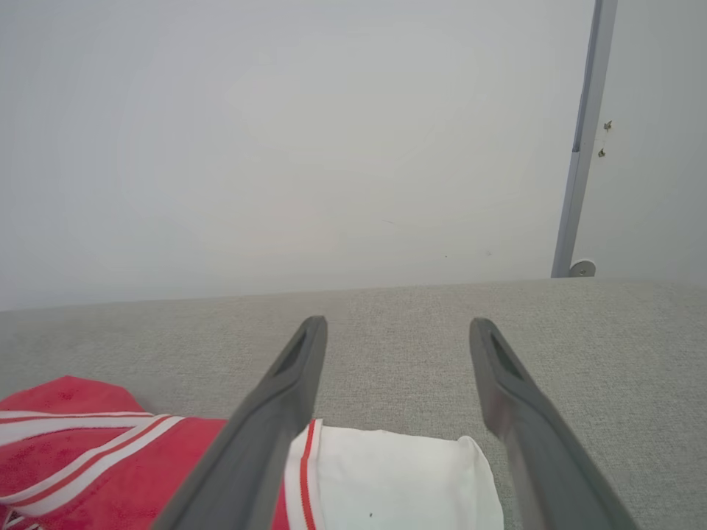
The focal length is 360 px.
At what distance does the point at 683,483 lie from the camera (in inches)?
6.94

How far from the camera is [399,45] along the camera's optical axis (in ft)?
1.356

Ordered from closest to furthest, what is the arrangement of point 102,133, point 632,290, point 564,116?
1. point 632,290
2. point 564,116
3. point 102,133

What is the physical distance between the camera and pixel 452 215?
1.667 ft

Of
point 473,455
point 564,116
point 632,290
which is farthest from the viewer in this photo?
point 564,116

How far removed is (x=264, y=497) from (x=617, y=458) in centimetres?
22.3

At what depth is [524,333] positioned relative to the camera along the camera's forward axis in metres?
0.300

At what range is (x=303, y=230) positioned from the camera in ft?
1.782

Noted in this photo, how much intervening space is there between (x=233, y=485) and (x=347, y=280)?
0.508m

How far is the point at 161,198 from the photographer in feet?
1.763

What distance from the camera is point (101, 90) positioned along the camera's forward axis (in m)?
0.471

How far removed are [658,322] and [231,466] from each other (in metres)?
0.368

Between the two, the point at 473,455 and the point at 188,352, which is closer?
the point at 473,455

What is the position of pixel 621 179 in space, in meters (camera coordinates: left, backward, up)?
(-0.405, -0.507, 0.129)

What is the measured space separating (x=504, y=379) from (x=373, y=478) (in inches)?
5.76

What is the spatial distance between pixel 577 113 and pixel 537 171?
0.082m

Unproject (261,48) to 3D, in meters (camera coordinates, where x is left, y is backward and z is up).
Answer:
(0.105, -0.430, 0.250)

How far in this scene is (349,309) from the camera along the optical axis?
375 millimetres

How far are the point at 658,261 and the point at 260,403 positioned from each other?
0.720m

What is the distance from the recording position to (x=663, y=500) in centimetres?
17.1

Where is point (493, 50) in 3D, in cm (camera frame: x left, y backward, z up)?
(-16.2, -40.4, 25.0)

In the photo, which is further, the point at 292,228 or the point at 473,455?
the point at 292,228
